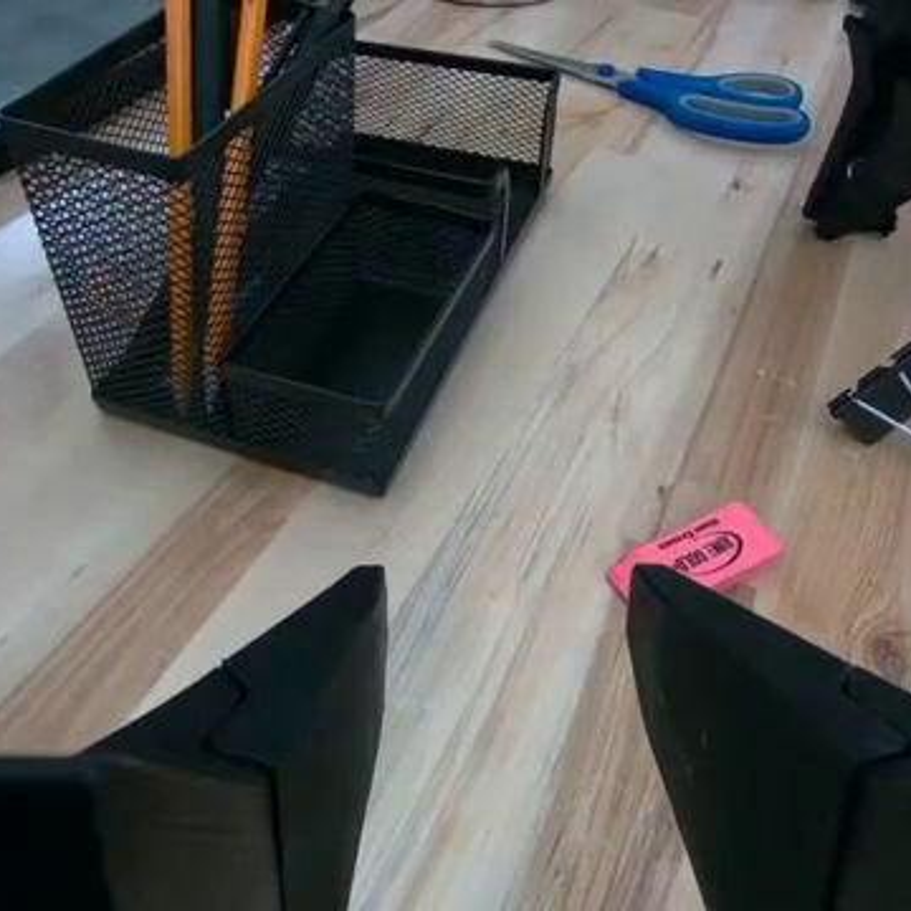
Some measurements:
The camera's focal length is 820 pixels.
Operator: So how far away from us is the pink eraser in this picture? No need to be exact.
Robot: 238 mm
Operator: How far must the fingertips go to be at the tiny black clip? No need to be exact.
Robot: 214 mm
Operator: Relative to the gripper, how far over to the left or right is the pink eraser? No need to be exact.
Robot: 72 mm to the right
